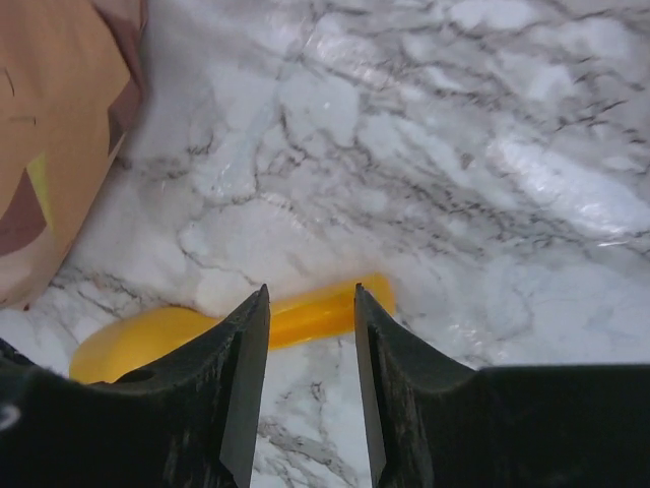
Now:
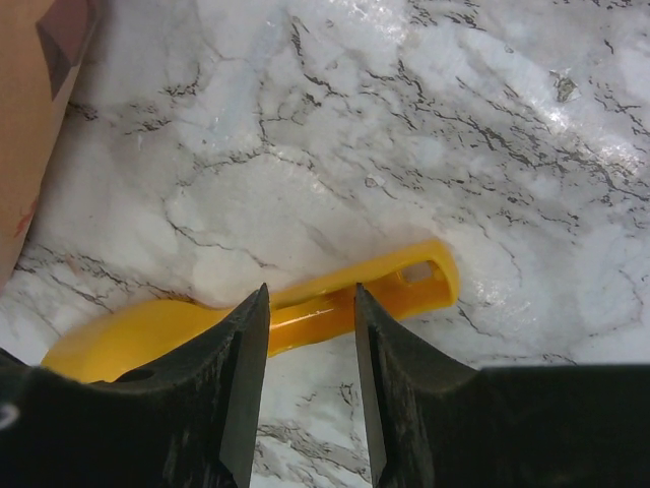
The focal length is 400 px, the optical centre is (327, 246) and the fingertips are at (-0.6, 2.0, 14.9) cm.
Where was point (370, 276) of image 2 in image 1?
[335, 292]
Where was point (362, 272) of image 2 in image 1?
[328, 290]
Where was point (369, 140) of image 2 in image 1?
[333, 191]
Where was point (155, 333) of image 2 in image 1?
[161, 338]
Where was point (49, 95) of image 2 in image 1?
[106, 152]
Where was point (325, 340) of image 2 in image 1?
[300, 344]
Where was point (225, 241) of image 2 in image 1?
[224, 264]
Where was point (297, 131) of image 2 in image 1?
[282, 183]
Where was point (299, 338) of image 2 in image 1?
[280, 342]
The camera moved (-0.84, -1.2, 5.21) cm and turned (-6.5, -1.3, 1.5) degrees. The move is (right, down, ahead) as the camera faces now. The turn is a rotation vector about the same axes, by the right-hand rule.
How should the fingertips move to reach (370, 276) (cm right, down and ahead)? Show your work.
Same point in image 1: (335, 292)
Lens distortion: small
With the camera's turn undone = (335, 292) rotated by (6.5, 1.3, -1.5) degrees = (345, 246)
Parallax in y = 246 - 276 = -30 px
Pixels from centre = 246 - 246 = 0 px
Depth = (focal length * move down - pixels from centre * move ahead) / parallax = (400 * (-1.2) - 0 * 5.21) / (-30) = (-480 - 0) / (-30) = -480 / (-30) = 16.0 cm
Right of the camera = (x - centre x) * depth / focal length = (370 - 327) * 16.0 / 400 = 1.7 cm
Down from the camera = (y - centre y) * depth / focal length = (276 - 246) * 16.0 / 400 = 1.2 cm
Offset = (right, down, depth) - fingertips = (1.7, 1.2, 16.0) - (-0.6, 2.0, 14.9) = (2.3, -0.8, 1.1) cm
If I closed now, would that point be between the fingertips? maybe
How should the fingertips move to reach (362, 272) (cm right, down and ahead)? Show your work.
Same point in image 1: (328, 290)
Lens distortion: small
With the camera's turn undone = (328, 290) rotated by (6.5, 1.3, -1.5) degrees = (338, 244)
Parallax in y = 244 - 272 = -28 px
Pixels from centre = 244 - 246 = -2 px
Depth = (focal length * move down - pixels from centre * move ahead) / parallax = (400 * (-1.2) - (-2) * 5.21) / (-28) = (-480 - (-10.42)) / (-28) = -469.58 / (-28) = 16.8 cm
Right of the camera = (x - centre x) * depth / focal length = (362 - 327) * 16.8 / 400 = 1.5 cm
Down from the camera = (y - centre y) * depth / focal length = (272 - 246) * 16.8 / 400 = 1.1 cm
Offset = (right, down, depth) - fingertips = (1.5, 1.1, 16.8) - (-0.6, 2.0, 14.9) = (2.1, -0.9, 1.9) cm
If I closed now, would that point be between the fingertips? no
